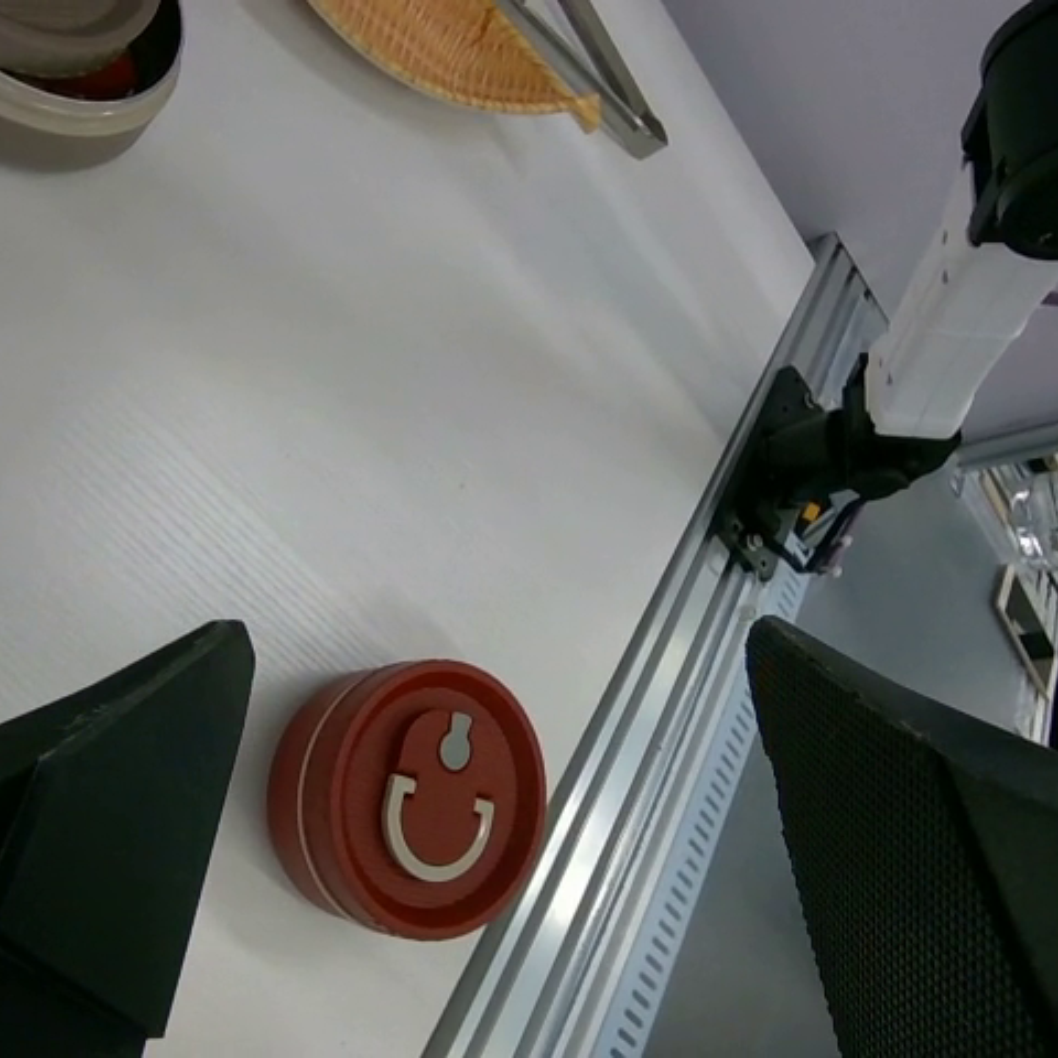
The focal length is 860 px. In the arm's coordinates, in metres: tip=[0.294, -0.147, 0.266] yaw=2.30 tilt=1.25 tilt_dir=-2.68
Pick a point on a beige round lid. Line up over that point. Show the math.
Beige round lid: pixel (56, 38)
Spot straight below the gripper: (104, 719)
Error right in the image: about -0.066 m
Error up in the image: about 0.238 m
Image right, in the arm's axes = (cos(yaw), sin(yaw)) = (cos(2.30), sin(2.30)) = (-0.666, 0.746)
Image up, in the arm's axes = (-sin(yaw), cos(yaw)) = (-0.746, -0.666)
Move = error right * image right + error up * image up = -0.066 * (-0.666, 0.746) + 0.238 * (-0.746, -0.666) = (-0.134, -0.208) m
Goal = tip + move = (0.294, -0.147) + (-0.134, -0.208) = (0.160, -0.355) m
Distance to move = sqrt((-0.134)^2 + (-0.208)^2) = 0.247 m
Lined up before moving (within 0.02 m)? 0.247 >= 0.02, so no
